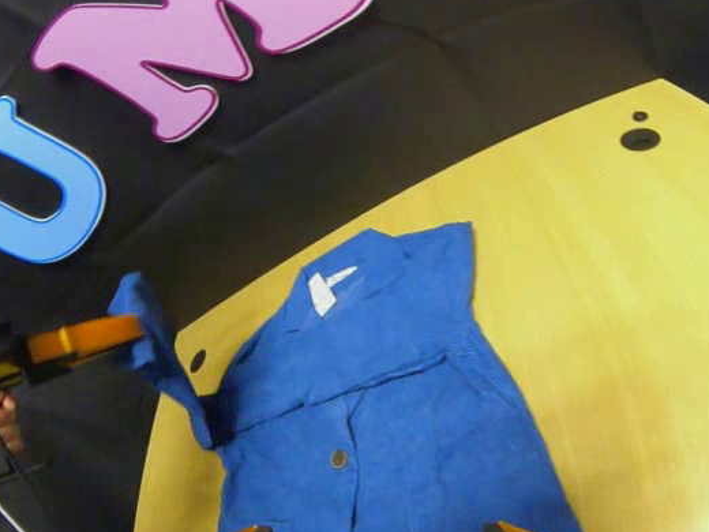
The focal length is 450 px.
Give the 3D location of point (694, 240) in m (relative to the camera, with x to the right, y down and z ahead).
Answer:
(0.322, -0.049, 0.328)

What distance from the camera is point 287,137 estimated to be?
59.3 cm

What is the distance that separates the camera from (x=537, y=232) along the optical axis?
0.470m

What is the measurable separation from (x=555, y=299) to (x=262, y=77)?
0.450 m

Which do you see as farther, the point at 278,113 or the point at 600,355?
the point at 278,113

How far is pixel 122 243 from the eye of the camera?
27.76 inches

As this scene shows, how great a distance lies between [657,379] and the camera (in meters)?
0.275

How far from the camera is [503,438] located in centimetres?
32.1

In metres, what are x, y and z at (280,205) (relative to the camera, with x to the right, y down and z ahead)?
(-0.120, -0.115, 0.705)

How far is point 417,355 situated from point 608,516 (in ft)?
0.844

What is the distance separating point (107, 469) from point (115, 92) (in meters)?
1.104

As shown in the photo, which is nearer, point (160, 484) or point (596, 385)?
point (596, 385)

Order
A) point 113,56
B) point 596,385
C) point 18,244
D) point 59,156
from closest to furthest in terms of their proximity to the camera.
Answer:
point 596,385, point 113,56, point 59,156, point 18,244

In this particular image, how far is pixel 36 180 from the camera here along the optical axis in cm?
54.6

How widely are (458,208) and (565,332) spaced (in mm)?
281

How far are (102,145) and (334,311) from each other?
0.440 m

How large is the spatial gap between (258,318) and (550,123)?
609mm

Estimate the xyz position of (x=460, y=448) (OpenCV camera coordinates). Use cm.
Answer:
(9.3, 17.6, 34.1)

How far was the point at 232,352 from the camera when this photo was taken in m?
0.747

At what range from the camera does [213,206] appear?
0.682 m

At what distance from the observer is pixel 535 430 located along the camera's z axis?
310 mm

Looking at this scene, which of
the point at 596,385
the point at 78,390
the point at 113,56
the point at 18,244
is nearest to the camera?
the point at 596,385

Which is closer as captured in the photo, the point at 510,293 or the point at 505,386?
the point at 505,386
